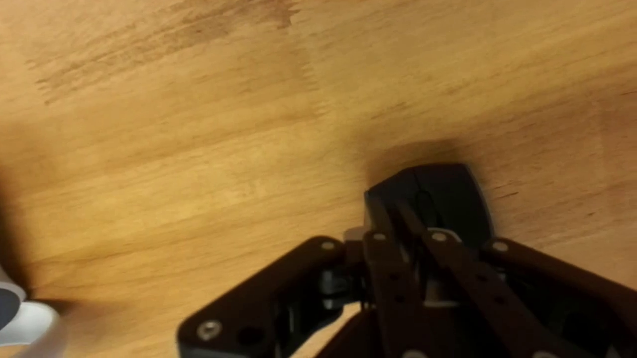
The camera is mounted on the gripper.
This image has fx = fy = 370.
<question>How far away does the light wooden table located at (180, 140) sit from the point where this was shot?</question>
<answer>The light wooden table located at (180, 140) sits about 19 centimeters away.</answer>
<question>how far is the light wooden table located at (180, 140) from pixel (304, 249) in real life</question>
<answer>My estimate is 11 centimeters.</answer>
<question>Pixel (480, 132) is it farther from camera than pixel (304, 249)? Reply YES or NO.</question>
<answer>YES</answer>
